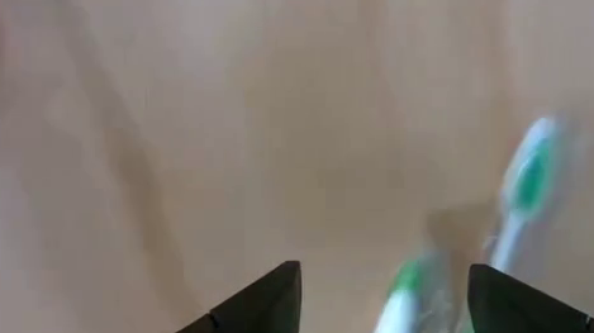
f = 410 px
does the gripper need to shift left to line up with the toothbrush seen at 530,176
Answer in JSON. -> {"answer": false}
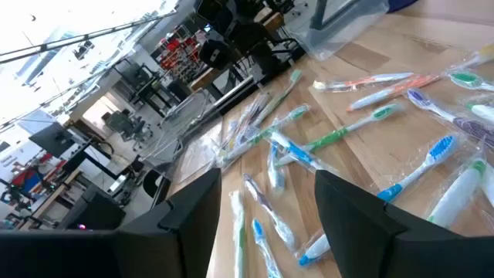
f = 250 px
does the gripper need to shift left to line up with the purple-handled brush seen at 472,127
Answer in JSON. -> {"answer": false}
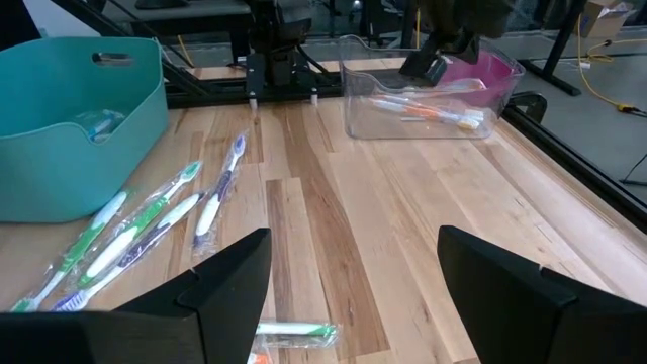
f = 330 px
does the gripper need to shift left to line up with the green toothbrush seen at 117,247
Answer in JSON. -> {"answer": true}
